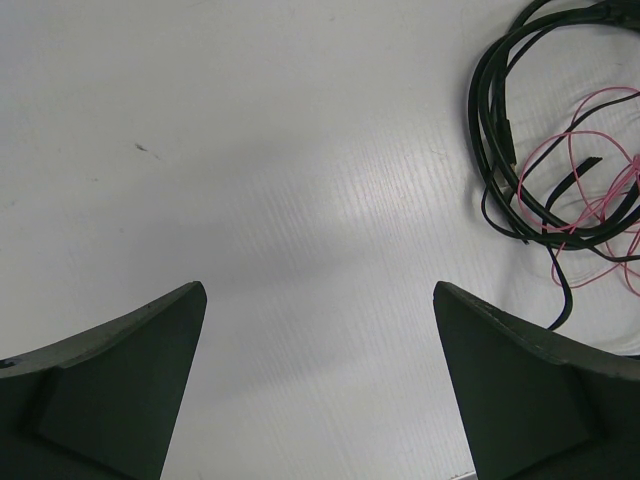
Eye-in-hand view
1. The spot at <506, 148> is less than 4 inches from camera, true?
No.
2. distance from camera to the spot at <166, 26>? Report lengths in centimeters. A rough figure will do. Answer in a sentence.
The camera is separated from the spot at <166, 26> by 22 centimeters.
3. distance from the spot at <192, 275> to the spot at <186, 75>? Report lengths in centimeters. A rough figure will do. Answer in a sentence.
The distance separating the spot at <192, 275> and the spot at <186, 75> is roughly 12 centimeters.
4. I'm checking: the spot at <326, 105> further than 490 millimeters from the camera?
No.
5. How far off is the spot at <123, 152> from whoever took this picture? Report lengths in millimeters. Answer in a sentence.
From where the picture was taken, the spot at <123, 152> is about 231 millimeters away.
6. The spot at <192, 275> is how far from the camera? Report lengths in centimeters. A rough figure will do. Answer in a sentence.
The depth of the spot at <192, 275> is 24 centimeters.
